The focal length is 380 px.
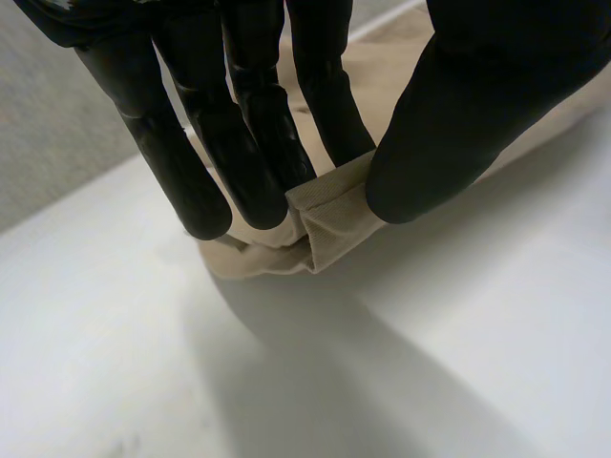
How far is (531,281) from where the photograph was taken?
0.851 ft

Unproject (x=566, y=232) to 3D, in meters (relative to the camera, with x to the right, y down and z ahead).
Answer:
(0.194, 0.000, 0.276)

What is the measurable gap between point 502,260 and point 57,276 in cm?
45.7

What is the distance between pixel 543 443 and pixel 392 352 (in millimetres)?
92

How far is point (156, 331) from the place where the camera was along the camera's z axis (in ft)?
1.085

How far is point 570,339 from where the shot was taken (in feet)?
0.723

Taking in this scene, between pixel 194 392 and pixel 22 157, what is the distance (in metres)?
0.531

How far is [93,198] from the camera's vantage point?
570 millimetres

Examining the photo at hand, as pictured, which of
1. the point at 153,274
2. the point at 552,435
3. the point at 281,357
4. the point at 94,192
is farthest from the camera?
the point at 94,192

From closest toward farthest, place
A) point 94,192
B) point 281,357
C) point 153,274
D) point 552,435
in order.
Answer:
point 552,435
point 281,357
point 153,274
point 94,192

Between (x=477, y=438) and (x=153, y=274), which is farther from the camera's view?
(x=153, y=274)

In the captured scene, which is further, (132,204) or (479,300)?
(132,204)

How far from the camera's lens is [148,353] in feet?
1.038

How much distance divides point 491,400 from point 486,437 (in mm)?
21

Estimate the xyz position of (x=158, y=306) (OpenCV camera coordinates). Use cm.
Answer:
(-13.9, 7.0, 35.1)

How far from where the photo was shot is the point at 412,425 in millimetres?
216

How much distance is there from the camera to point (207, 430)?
0.255 m

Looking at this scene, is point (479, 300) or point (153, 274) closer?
point (479, 300)

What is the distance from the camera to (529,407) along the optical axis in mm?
204

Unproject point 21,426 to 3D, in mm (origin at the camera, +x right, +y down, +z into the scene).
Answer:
(-227, 155, 297)

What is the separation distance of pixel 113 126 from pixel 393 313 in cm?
58.7

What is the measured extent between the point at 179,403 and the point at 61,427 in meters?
0.099

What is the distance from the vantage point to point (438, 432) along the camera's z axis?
0.685 ft
